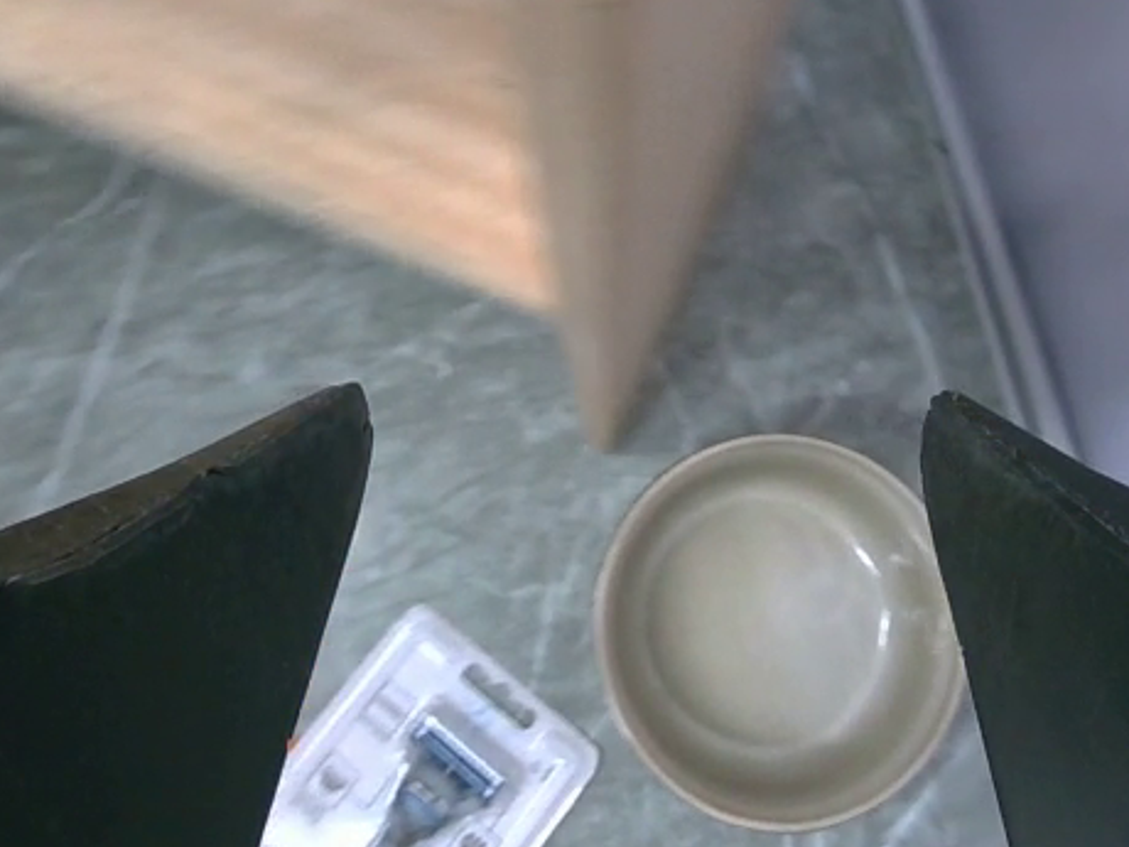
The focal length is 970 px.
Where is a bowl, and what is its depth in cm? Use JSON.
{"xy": [781, 629], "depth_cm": 41.8}
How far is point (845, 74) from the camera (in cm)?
50.8
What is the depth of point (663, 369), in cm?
45.5
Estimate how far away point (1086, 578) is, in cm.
8.8
